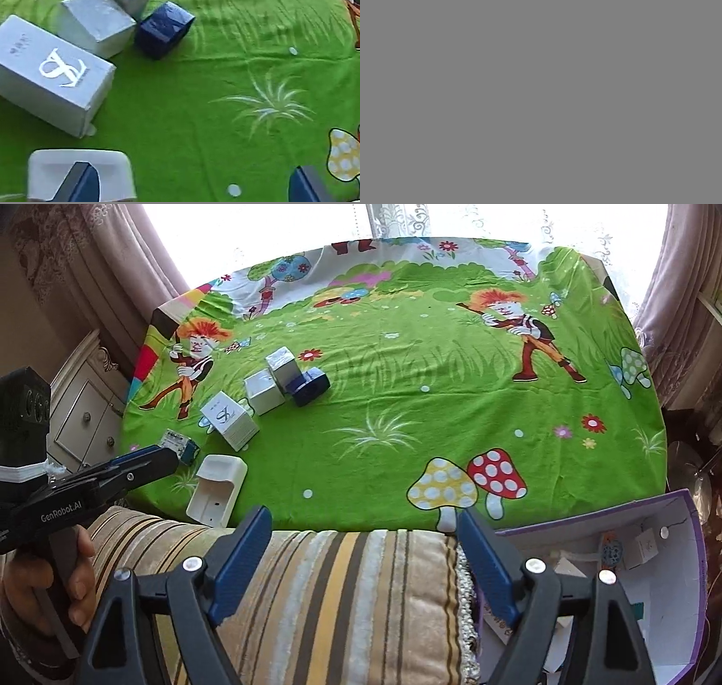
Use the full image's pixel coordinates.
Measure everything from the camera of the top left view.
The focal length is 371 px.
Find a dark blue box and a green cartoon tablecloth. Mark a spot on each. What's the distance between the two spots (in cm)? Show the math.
Dark blue box: pixel (165, 29), depth ≈ 29.5 cm
Green cartoon tablecloth: pixel (229, 89), depth ≈ 31.6 cm
Offset across the image ≈ 7.2 cm
Depth offset = 31.6 - 29.5 = 2.1 cm
Distance = sqrt(offset across the image^2 + depth offset^2) = sqrt(7.2^2 + 2.1^2) = 7.5 cm
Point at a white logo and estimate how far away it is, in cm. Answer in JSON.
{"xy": [45, 74], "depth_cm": 21.4}
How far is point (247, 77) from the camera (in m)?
0.332
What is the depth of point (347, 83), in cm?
38.6
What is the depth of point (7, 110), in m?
0.226
